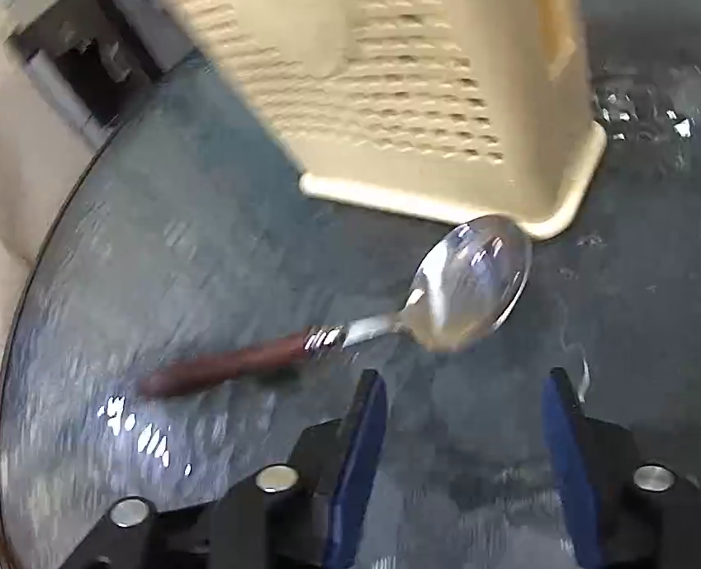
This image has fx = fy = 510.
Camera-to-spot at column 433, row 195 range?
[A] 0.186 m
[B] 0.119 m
A
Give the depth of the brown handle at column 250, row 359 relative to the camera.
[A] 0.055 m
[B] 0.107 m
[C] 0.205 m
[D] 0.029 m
C
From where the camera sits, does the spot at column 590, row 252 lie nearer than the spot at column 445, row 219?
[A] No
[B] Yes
B
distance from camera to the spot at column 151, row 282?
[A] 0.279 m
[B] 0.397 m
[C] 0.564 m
A
